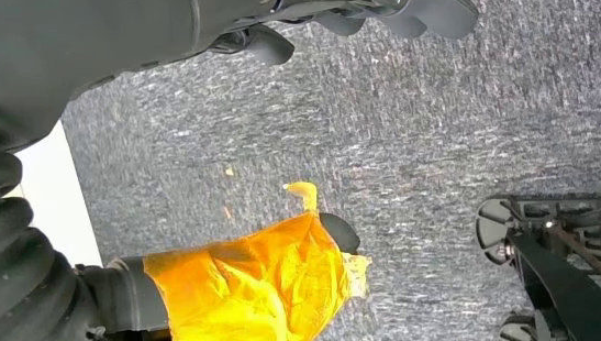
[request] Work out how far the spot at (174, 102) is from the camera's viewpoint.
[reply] around 0.946 metres
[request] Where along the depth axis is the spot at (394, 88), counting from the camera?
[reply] around 0.650 metres
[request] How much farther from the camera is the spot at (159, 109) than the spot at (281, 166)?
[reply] around 0.158 metres
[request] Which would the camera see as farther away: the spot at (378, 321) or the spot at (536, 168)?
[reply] the spot at (378, 321)
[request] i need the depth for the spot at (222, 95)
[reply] around 0.860 metres
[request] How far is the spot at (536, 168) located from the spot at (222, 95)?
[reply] around 0.541 metres
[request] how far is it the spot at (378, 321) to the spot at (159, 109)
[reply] around 0.586 metres
